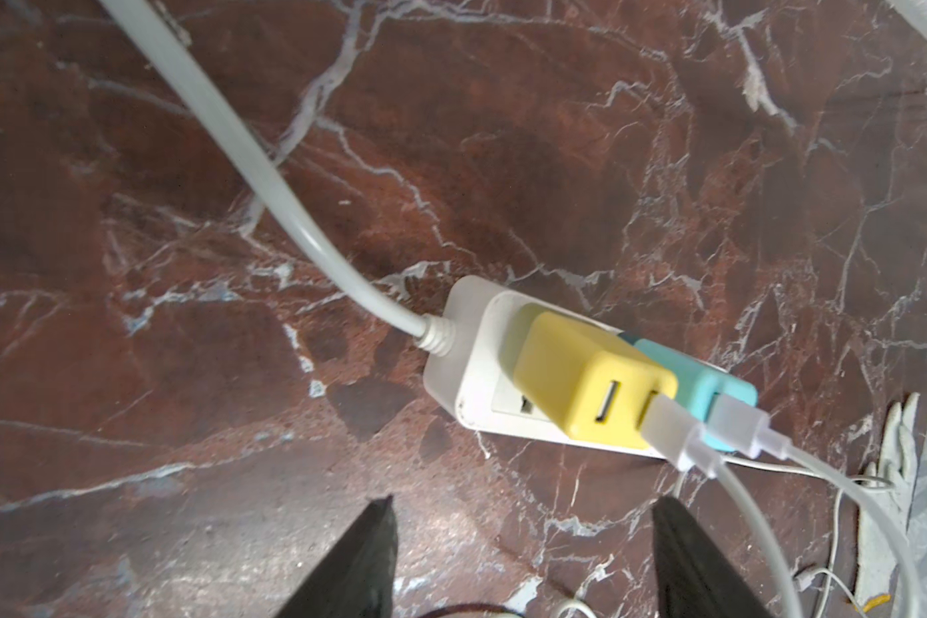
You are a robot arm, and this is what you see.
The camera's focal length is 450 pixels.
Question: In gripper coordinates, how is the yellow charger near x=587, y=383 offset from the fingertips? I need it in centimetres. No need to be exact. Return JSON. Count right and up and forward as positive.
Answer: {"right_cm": 2, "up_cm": 0, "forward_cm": 4}

